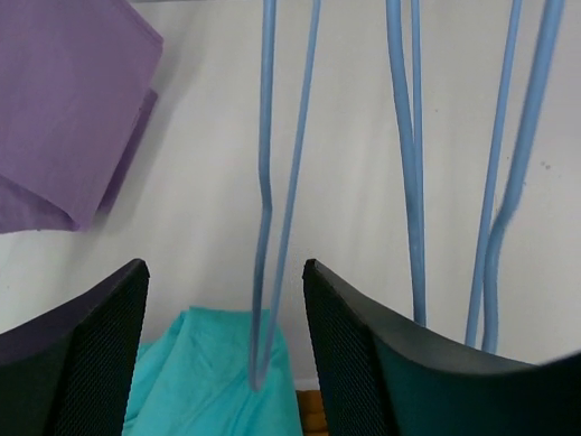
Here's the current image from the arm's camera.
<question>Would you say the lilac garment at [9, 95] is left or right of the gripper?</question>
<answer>left</answer>
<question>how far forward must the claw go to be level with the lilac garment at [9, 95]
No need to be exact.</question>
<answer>0.23 meters</answer>
